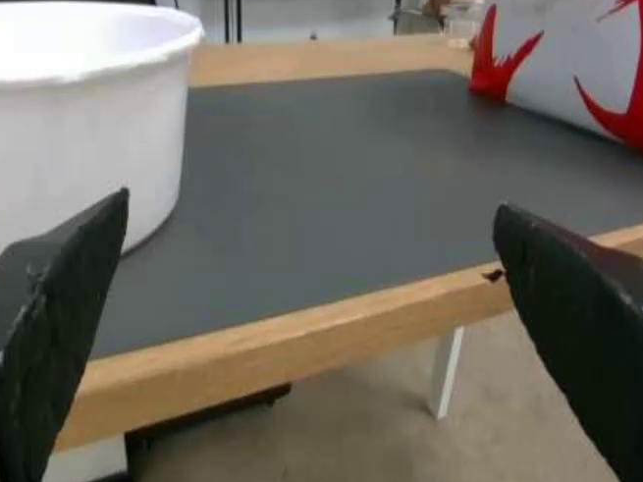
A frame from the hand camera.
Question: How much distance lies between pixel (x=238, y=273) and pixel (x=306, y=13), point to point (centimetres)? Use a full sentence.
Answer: distance from pixel (x=238, y=273) to pixel (x=306, y=13) is roughly 320.5 centimetres

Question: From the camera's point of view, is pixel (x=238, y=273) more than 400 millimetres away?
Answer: No.

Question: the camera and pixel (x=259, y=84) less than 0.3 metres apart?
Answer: No.

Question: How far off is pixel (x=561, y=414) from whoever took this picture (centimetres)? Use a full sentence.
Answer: The camera sees pixel (x=561, y=414) at a depth of 145.0 centimetres.

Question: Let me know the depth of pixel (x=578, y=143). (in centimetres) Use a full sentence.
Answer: The z-distance from the camera to pixel (x=578, y=143) is 52.2 centimetres.

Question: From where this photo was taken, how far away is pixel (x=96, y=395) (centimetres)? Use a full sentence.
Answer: From where the picture was taken, pixel (x=96, y=395) is about 22.5 centimetres away.

